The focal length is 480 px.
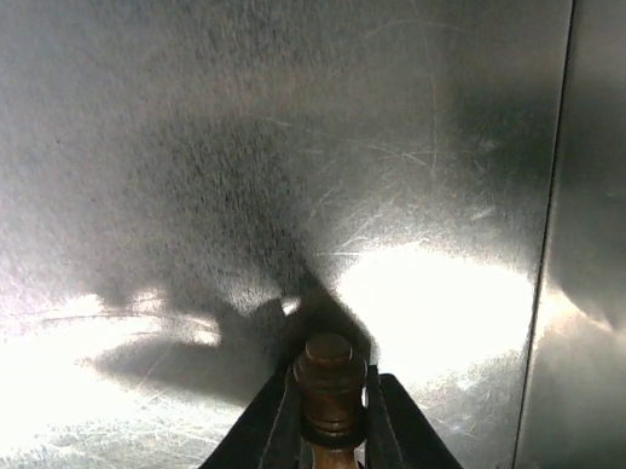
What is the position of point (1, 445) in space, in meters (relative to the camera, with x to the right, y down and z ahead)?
(-0.060, 0.041, 0.093)

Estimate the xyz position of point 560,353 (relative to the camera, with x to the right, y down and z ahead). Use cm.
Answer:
(5.7, 2.7, 10.6)

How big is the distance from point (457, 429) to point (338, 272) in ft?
0.182

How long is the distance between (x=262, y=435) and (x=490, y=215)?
0.057 metres

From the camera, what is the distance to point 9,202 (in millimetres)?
74

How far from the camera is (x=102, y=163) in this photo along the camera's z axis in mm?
74

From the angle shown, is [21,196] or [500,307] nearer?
[21,196]

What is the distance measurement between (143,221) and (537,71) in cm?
7.1

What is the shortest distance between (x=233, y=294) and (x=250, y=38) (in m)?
0.044

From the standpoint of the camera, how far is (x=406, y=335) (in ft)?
0.322

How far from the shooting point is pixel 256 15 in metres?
0.069

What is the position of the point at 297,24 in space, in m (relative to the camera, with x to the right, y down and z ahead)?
(-0.002, -0.031, 0.070)

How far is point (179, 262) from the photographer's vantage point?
0.083 m

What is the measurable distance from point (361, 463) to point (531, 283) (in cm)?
5.1

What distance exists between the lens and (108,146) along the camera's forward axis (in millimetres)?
73

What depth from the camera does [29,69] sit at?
0.067 m

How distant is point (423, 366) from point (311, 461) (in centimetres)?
3.1

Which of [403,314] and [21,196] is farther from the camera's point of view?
[403,314]

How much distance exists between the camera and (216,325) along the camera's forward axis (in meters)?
0.089

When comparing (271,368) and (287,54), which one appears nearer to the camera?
(287,54)

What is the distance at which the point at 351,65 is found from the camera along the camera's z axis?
0.242ft
